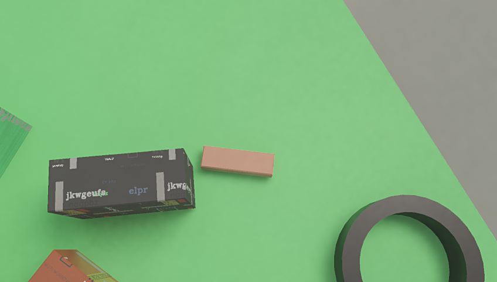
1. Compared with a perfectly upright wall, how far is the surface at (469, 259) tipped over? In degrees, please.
90
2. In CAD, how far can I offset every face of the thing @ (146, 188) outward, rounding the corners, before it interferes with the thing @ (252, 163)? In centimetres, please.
0.7
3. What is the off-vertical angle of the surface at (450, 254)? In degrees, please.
0
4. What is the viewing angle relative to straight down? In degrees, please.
15
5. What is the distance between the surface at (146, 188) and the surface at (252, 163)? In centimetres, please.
8.9
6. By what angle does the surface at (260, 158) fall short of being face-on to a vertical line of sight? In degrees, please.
0
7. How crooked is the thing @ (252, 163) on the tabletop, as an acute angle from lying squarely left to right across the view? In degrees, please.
7
